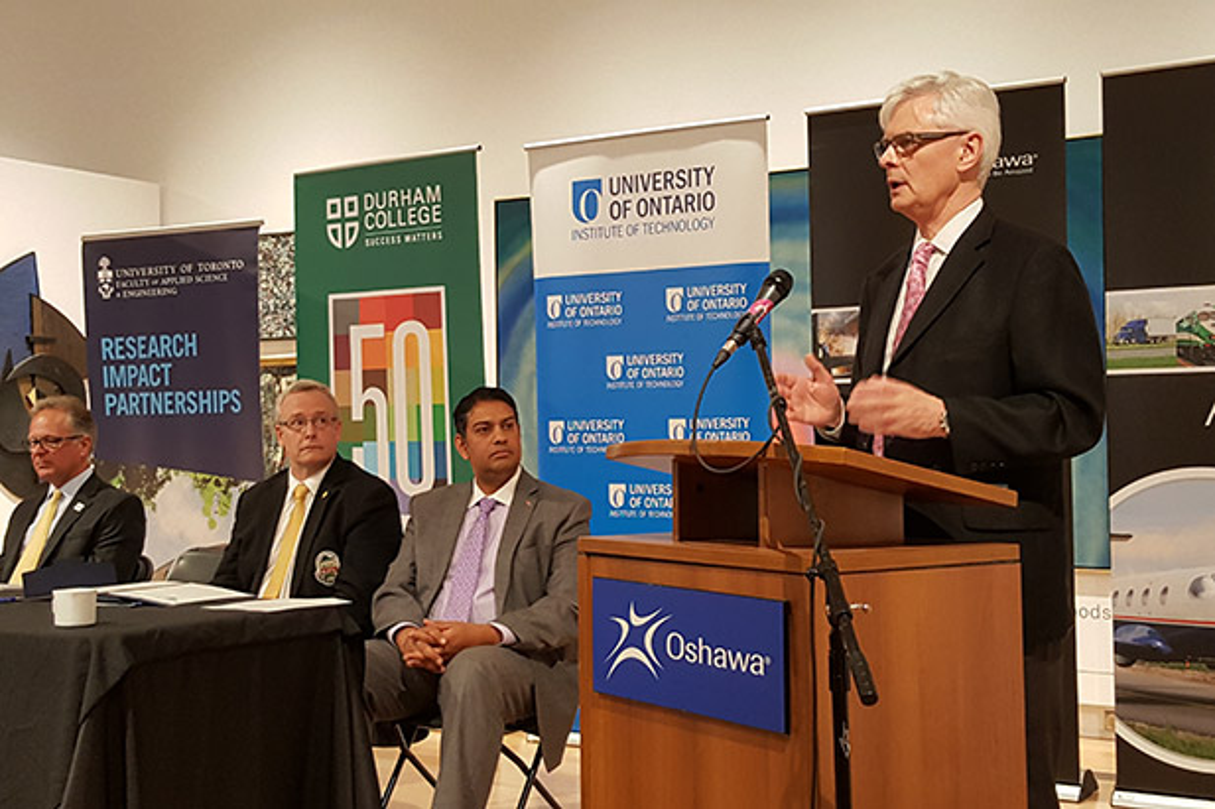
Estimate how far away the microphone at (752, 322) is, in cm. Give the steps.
Opposite edges: (790, 272), (712, 366)
Physical size parallel to the image plane ≈ 19.8 cm
Apparent size = √((790 − 712)² + (366 − 272)²) = 122 px
Focal length ≈ 1310 px
Distance = focal length × physical size / apparent size = 1310 × 19.8 / 122 = 212.6 cm
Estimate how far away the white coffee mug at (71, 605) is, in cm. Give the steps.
Opposite edges: (51, 607), (97, 607)
Physical size parallel to the image plane ≈ 10.9 cm
Apparent size = 97 − 51 = 46 px
Distance = focal length × physical size / apparent size = 1310 × 10.9 / 46 = 310.4 cm
